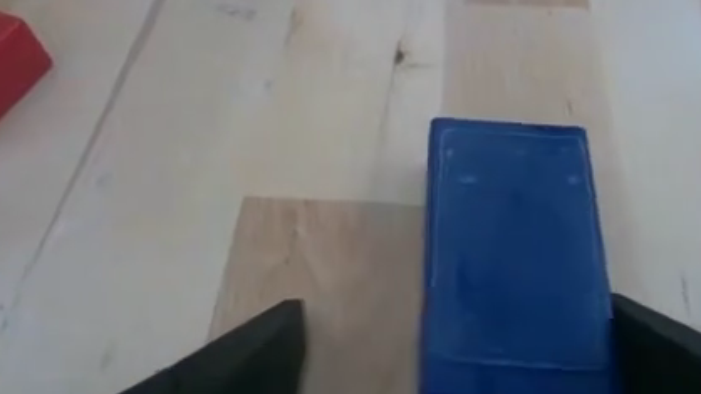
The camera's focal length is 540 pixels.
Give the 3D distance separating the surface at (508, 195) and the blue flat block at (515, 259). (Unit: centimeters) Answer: Somewhere around 1.3 cm.
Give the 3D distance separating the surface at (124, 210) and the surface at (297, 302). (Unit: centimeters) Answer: Somewhere around 4.7 cm.
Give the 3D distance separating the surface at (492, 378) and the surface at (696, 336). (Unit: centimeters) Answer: Somewhere around 3.3 cm.
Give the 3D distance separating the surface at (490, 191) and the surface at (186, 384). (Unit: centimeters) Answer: Somewhere around 6.0 cm.
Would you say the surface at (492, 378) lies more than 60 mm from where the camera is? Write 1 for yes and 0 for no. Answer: 1
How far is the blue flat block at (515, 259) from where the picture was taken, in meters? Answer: Its depth is about 0.091 m.
